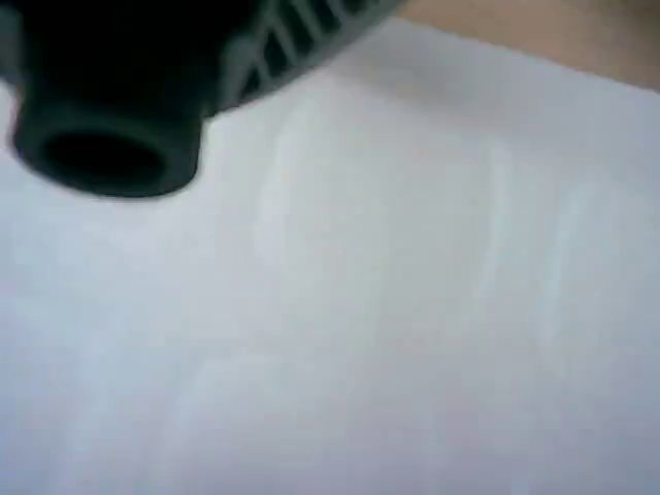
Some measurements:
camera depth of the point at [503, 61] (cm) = 20.0
